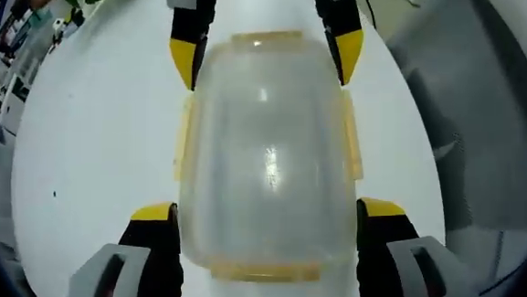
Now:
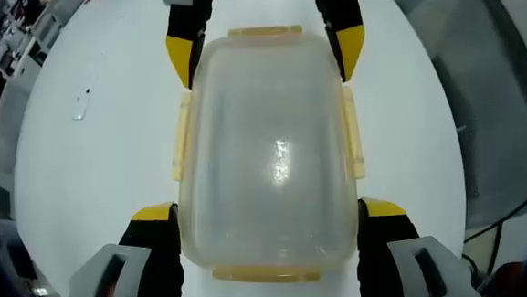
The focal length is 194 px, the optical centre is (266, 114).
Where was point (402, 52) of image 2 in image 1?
[395, 154]
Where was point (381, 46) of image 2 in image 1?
[366, 154]
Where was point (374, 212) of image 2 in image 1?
on the gripper
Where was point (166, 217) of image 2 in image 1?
on the gripper
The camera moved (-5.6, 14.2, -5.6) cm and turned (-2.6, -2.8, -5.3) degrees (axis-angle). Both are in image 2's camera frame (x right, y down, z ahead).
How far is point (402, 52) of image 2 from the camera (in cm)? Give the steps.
Same point in image 1: (395, 154)
Lens distortion: too large to triangulate
Estimated depth: about 22.7 cm
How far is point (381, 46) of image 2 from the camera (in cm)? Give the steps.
Same point in image 1: (366, 154)
Lens distortion: too large to triangulate
Estimated depth: about 23.2 cm
